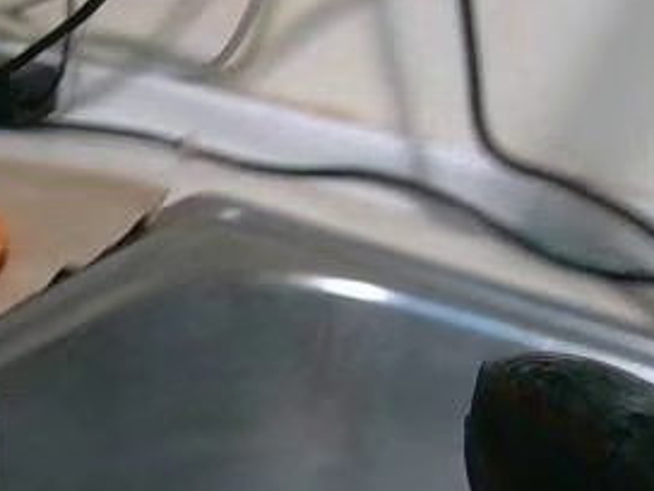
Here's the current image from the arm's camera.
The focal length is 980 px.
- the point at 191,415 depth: 42.9 centimetres
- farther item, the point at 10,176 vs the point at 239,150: the point at 239,150
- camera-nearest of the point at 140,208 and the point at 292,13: the point at 140,208
